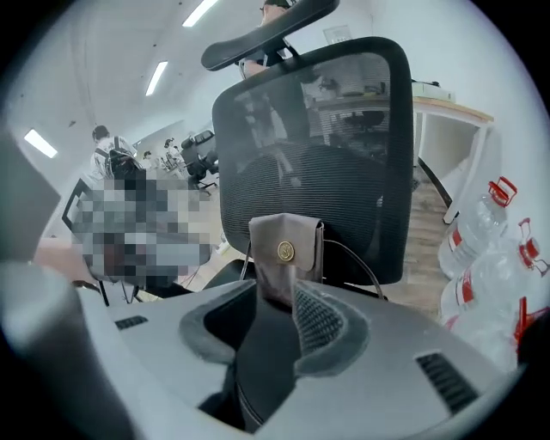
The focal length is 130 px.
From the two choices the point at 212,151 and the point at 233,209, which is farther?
the point at 212,151

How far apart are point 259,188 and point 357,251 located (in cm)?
24.3

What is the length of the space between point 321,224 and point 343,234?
0.168 ft

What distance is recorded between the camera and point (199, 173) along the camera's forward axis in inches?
83.57

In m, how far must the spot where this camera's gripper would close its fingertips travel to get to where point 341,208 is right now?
0.177

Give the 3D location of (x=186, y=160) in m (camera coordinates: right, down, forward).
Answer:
(-1.649, -1.102, 2.042)

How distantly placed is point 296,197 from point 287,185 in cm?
3.1

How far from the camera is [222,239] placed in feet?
3.794

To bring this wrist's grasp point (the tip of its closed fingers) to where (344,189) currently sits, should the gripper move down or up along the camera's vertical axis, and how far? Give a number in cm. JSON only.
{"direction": "up", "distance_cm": 10.3}

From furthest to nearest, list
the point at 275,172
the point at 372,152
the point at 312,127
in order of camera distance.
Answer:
the point at 275,172 → the point at 312,127 → the point at 372,152

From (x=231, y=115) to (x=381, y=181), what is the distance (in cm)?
39.3

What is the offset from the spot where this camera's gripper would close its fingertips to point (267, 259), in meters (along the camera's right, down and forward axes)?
(-0.008, 0.034, 0.164)

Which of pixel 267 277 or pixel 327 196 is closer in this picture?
pixel 327 196

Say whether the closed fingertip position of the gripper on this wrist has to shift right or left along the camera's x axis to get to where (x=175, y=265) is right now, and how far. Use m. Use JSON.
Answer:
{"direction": "left", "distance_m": 0.106}

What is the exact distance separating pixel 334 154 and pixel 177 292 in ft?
1.695

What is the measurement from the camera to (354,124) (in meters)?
0.170

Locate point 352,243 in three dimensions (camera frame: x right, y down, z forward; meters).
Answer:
(0.142, 0.045, 0.213)

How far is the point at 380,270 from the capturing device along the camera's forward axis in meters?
0.199

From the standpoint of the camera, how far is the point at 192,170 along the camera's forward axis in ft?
6.676

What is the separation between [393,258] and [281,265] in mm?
216

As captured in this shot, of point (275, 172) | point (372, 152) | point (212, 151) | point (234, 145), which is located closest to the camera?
point (372, 152)

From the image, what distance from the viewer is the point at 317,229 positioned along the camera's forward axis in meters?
0.205

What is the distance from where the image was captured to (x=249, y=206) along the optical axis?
32.1 centimetres

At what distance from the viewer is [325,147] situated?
0.206m

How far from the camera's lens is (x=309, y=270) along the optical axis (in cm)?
22.2

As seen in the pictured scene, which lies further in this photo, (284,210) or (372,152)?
(284,210)

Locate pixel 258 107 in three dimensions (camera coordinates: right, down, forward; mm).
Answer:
(-40, -269, 256)
